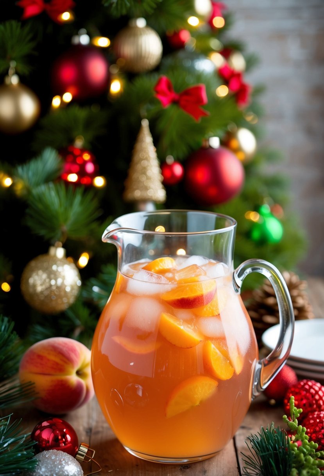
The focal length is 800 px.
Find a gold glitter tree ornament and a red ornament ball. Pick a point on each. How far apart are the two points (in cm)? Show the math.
Gold glitter tree ornament: pixel (144, 173), depth: about 98.8 cm
Red ornament ball: pixel (213, 175), depth: about 104.1 cm
Offset across the image: about 8.8 cm
Depth offset = 104.1 - 98.8 = 5.3 cm
Total distance = sqrt(offset across the image^2 + depth offset^2) = sqrt(8.8^2 + 5.3^2) = 10.3 cm
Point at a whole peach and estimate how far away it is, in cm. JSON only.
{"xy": [58, 374], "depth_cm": 81.1}
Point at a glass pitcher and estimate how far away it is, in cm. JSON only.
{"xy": [181, 335], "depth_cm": 71.2}
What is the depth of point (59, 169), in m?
0.973
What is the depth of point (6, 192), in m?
0.972
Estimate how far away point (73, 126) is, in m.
0.992
